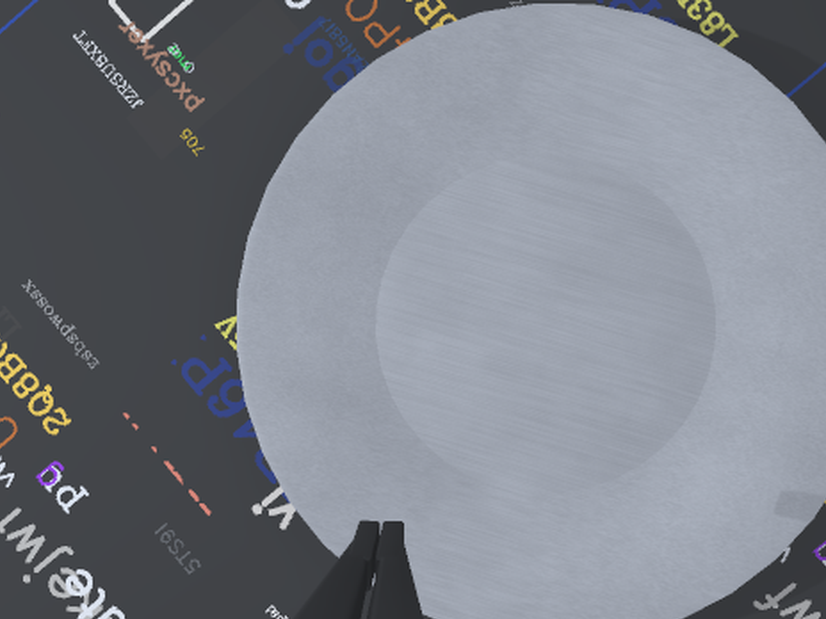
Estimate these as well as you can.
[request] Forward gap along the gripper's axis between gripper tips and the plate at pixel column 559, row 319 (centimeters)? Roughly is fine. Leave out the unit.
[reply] 9
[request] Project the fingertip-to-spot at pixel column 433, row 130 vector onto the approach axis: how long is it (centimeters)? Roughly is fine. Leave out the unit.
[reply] 8
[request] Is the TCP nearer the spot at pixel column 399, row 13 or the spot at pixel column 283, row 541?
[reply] spot at pixel column 283, row 541
